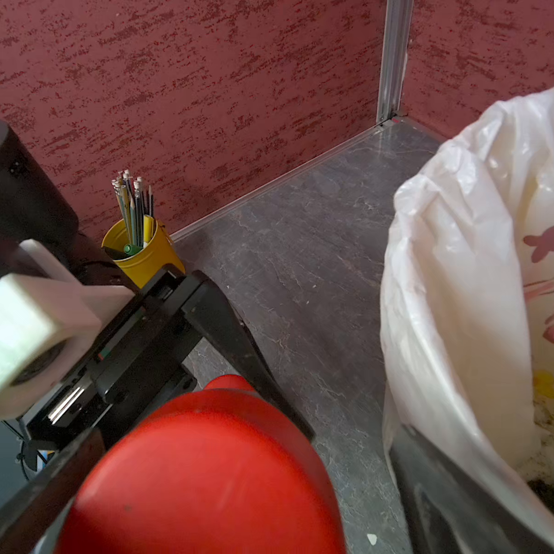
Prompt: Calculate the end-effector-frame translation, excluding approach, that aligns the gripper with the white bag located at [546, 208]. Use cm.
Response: right by 18.0 cm, up by 3.6 cm

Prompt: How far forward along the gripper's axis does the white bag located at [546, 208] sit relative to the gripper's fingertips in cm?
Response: 12.1 cm

